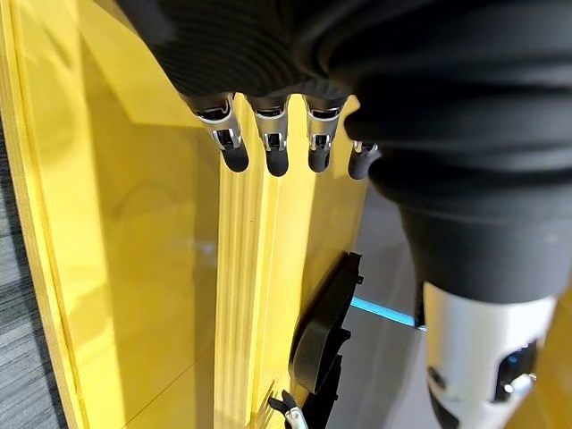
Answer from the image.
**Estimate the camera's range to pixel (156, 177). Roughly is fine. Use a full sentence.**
In this image, the depth of pixel (156, 177) is roughly 49 centimeters.

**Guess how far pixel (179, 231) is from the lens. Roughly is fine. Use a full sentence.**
From the viewpoint of this photo, pixel (179, 231) is 56 centimeters away.

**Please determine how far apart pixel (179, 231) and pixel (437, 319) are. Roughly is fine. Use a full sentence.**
The distance separating pixel (179, 231) and pixel (437, 319) is roughly 56 centimeters.

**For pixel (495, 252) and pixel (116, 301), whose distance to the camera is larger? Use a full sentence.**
When pixel (495, 252) and pixel (116, 301) are compared by camera distance, the farther is pixel (116, 301).

